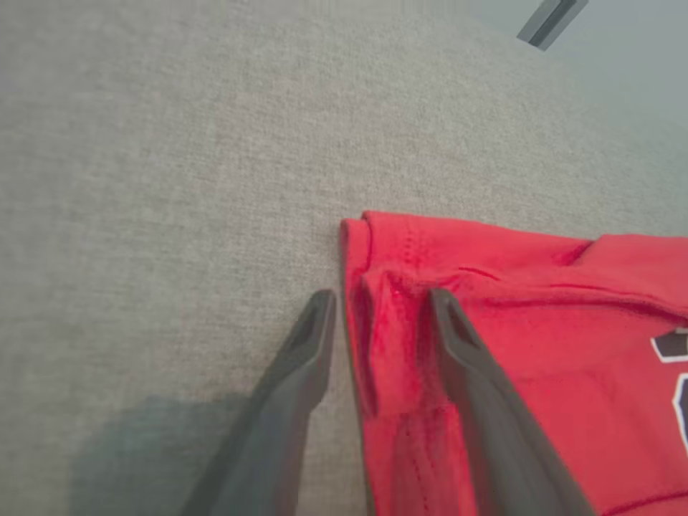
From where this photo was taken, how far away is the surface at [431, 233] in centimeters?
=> 11.9 centimeters
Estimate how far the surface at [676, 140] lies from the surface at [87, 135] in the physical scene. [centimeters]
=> 40.8 centimeters
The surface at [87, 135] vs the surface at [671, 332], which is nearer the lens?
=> The surface at [87, 135]
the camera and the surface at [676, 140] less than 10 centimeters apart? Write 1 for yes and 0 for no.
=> 0
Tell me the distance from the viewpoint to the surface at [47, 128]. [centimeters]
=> 10.5 centimeters
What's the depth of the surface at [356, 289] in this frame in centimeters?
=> 11.0 centimeters
